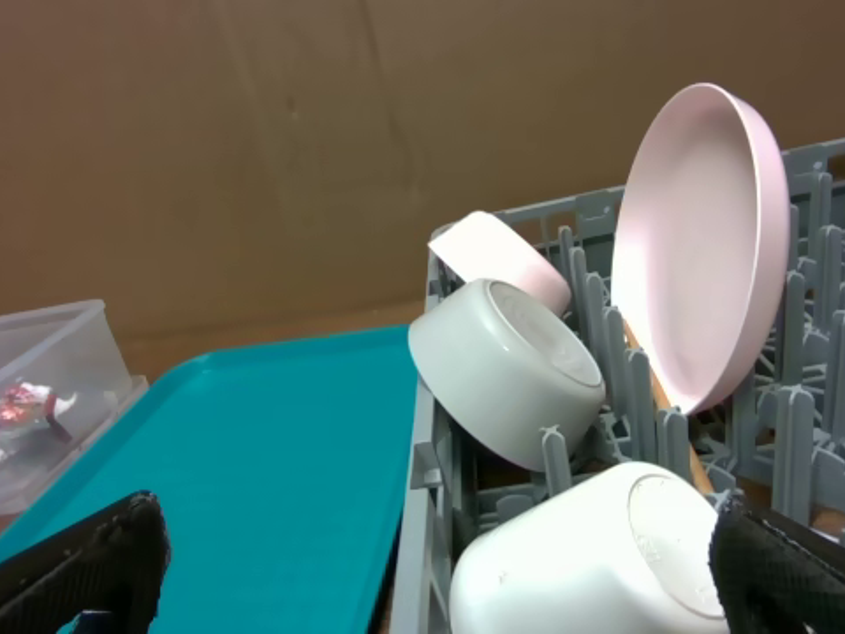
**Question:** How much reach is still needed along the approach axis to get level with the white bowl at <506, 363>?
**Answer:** 16.6 cm

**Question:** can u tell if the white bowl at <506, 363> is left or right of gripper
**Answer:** Right

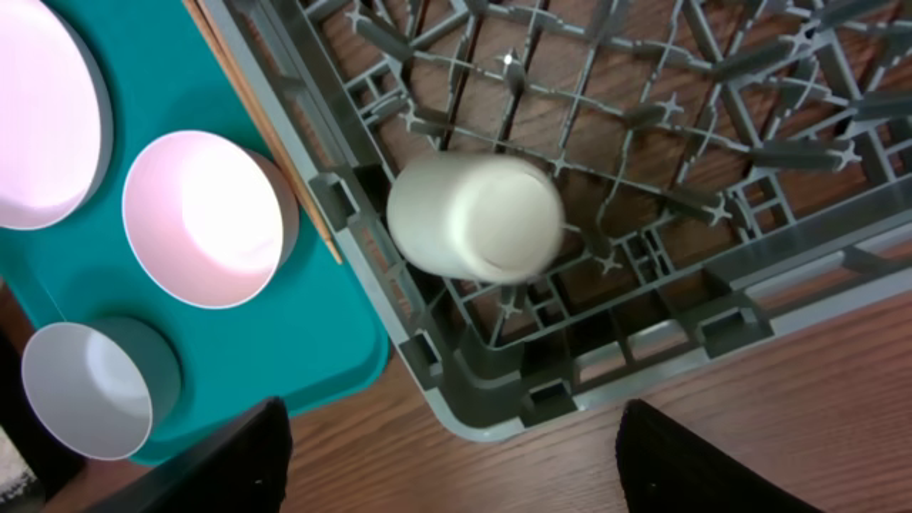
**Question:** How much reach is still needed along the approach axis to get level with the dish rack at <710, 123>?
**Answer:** 20.3 cm

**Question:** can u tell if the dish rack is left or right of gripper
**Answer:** Right

